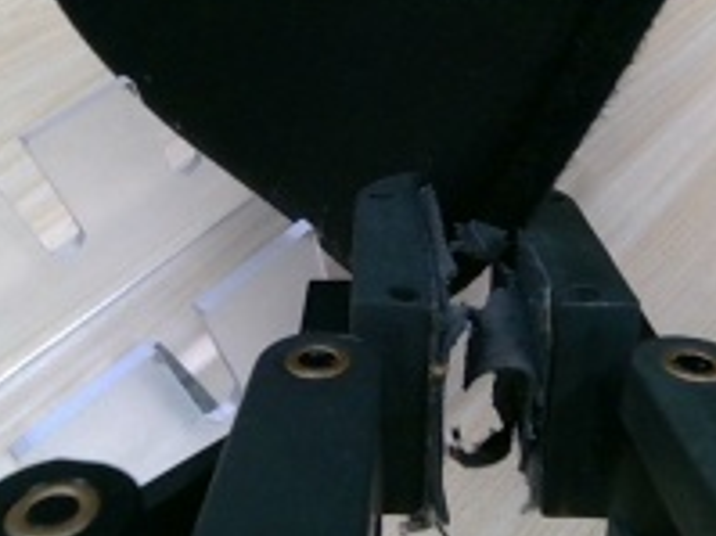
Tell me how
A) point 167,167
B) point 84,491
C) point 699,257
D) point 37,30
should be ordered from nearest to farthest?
point 84,491
point 167,167
point 699,257
point 37,30

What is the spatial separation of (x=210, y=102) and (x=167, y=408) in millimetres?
65

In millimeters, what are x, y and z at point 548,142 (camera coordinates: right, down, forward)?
(22, -15, 89)

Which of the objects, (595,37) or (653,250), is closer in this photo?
(595,37)

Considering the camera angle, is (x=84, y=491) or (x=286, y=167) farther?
(x=286, y=167)

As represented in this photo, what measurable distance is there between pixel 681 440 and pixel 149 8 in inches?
5.67

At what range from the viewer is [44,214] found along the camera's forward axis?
196mm

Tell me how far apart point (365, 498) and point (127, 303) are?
183 mm

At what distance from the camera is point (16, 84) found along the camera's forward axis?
0.291 m

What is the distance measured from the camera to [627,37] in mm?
95

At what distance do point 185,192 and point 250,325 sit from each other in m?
0.078

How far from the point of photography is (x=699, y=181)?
0.817ft

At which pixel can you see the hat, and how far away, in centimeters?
(322,37), 14.3 centimeters

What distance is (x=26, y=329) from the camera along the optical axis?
21.1 cm

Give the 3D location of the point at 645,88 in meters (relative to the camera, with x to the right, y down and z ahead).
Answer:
(0.105, -0.066, 0.276)

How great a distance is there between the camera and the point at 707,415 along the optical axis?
0.065m

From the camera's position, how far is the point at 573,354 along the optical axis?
0.252 feet

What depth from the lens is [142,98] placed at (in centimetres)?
18.3
